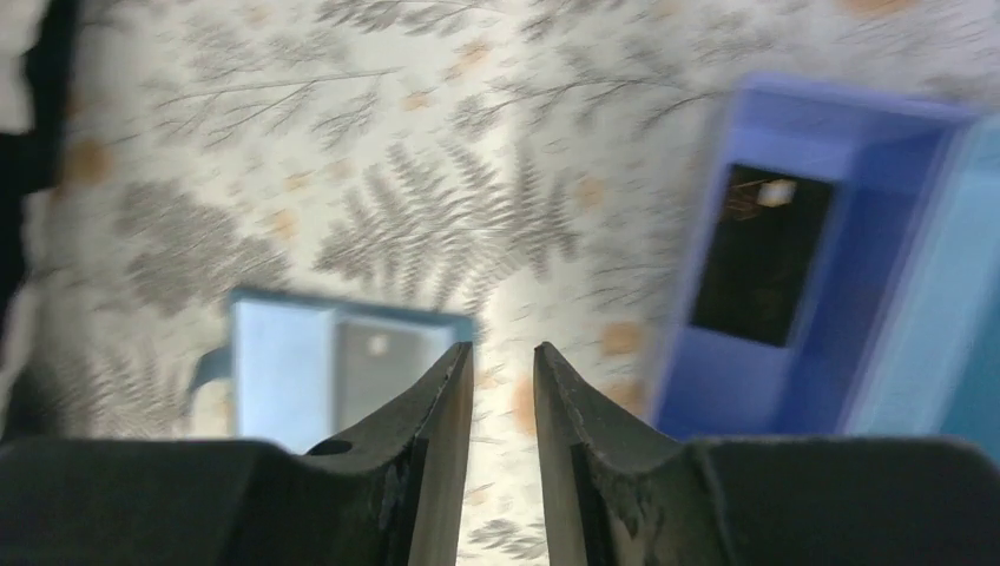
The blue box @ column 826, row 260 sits 7.5 inches from the gripper's fingertips.
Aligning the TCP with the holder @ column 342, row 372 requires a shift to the left.
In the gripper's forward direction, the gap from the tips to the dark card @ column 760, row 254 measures 3.7 inches.
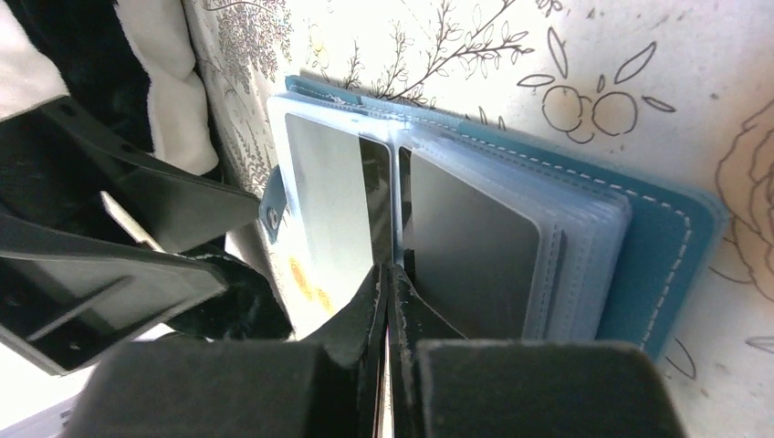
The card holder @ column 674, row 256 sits 3.7 inches from the gripper's fingertips.
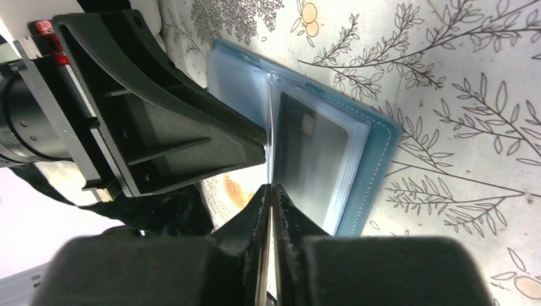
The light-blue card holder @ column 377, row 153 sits 2.3 inches from the gripper's fingertips.
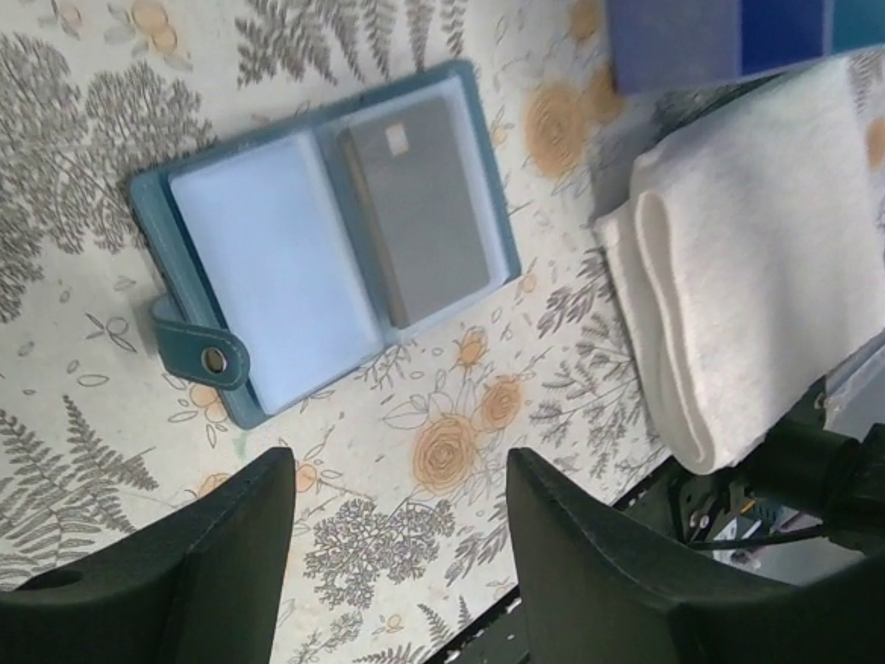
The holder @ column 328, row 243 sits 5.2 inches from the gripper's fingertips.
